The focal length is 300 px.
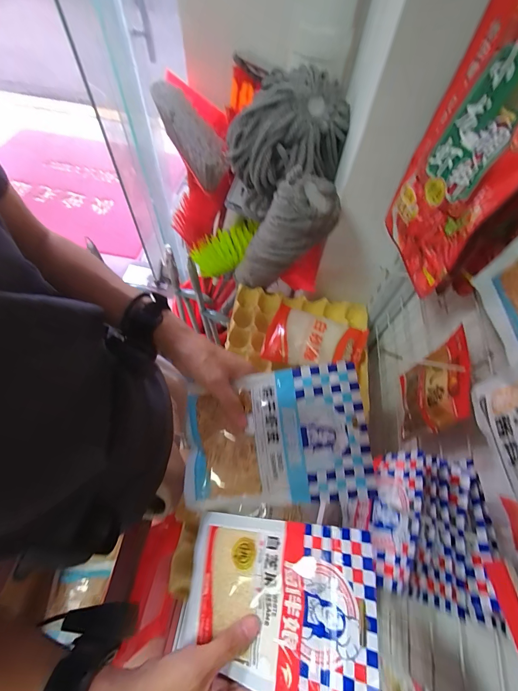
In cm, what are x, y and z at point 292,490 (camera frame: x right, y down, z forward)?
(3.8, 16.3, 34.2)

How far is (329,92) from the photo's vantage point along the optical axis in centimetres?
51.9

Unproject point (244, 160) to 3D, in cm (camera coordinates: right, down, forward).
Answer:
(-2.5, -32.6, 53.3)

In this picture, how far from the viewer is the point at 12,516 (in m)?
0.256

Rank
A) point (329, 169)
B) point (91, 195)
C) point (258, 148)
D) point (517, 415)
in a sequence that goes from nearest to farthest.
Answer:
point (517, 415) → point (258, 148) → point (329, 169) → point (91, 195)

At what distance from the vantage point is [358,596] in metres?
0.255

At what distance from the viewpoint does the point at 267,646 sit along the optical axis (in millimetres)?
268

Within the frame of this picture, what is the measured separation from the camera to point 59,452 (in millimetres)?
293

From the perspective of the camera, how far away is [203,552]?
13.27 inches

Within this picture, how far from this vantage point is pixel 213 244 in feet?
2.346

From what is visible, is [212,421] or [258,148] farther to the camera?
[258,148]

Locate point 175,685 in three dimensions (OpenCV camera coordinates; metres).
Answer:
(-0.069, 0.278, 0.248)

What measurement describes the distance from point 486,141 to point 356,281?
0.379 meters

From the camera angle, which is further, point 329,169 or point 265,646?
point 329,169

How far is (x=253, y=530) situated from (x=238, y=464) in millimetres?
67

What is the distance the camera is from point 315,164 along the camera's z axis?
0.563 metres

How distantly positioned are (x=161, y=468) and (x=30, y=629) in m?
0.220

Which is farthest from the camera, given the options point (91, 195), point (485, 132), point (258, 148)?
point (91, 195)

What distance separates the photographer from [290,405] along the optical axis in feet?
1.151

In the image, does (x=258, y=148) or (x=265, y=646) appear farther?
(x=258, y=148)

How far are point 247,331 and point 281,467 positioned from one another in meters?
0.341

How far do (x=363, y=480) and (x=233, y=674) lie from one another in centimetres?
21.1

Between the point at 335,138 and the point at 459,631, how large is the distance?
0.727 m
